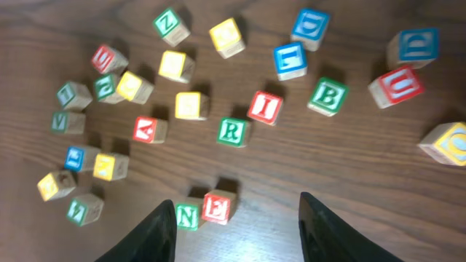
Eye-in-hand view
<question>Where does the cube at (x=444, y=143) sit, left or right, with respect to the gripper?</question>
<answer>Right</answer>
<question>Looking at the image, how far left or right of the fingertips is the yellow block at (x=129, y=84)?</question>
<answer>134 mm to the left</answer>
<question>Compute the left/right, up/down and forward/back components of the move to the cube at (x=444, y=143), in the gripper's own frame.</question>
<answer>194 mm to the right, 28 mm down, 118 mm forward</answer>
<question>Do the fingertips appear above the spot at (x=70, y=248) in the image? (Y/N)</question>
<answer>Y</answer>
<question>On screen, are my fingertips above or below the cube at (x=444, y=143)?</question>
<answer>Below</answer>
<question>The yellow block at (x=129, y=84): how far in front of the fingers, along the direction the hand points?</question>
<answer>Around 234 mm</answer>
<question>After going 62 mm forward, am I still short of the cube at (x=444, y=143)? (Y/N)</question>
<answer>Y</answer>
